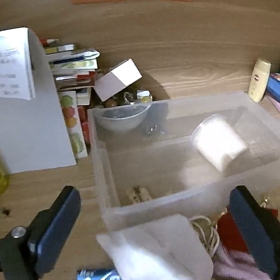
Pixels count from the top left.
[request] Is the cream cylindrical tub at <219, 143> more than 10 centimeters in width? (Y/N)
[reply] N
[request] So how far away from us is the white folded cloth at <159, 264> in this picture? Use cm. Just the number.
[reply] 15.1
